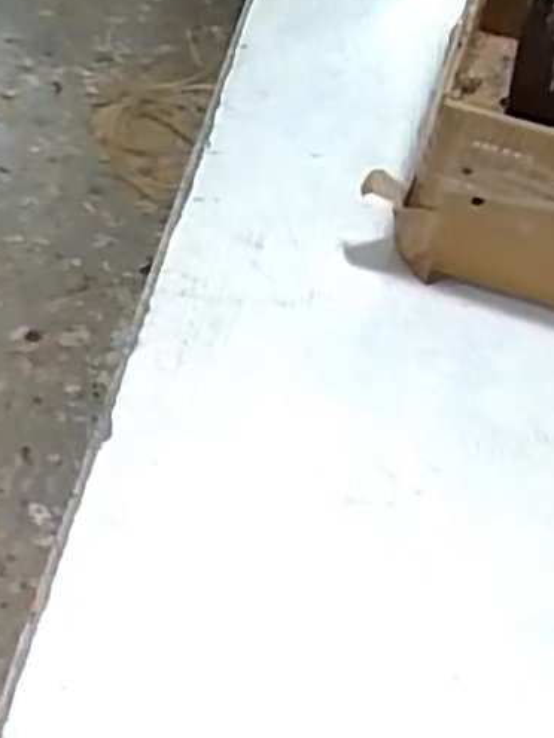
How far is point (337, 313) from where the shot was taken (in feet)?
1.97

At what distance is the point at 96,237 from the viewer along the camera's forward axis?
1.75 meters

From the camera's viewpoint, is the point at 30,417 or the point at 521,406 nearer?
the point at 521,406

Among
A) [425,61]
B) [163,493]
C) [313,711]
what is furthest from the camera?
[425,61]

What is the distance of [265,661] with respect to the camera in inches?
18.96

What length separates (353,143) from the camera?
69.0cm

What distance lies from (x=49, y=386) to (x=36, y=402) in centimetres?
4.6

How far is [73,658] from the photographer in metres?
0.47

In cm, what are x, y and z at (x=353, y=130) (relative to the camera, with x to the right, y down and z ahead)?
(5.4, -17.1, 70.0)

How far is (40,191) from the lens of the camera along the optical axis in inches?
69.45

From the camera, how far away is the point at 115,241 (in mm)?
1757

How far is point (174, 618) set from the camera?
1.595 ft

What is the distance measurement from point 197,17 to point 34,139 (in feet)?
2.00

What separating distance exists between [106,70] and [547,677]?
173.7 centimetres

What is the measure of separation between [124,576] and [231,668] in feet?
0.23

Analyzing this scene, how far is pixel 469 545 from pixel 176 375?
0.606ft

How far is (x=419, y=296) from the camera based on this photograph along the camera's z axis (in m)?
0.61

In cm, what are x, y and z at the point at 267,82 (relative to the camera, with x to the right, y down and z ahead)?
(-0.7, -21.5, 72.8)

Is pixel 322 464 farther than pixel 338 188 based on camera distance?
No

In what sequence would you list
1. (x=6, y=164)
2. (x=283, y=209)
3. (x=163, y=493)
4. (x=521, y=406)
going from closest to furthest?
(x=163, y=493), (x=521, y=406), (x=283, y=209), (x=6, y=164)

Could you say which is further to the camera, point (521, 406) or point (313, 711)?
point (521, 406)

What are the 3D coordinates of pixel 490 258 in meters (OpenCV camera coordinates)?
(0.129, -0.068, 0.603)

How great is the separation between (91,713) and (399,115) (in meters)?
0.47
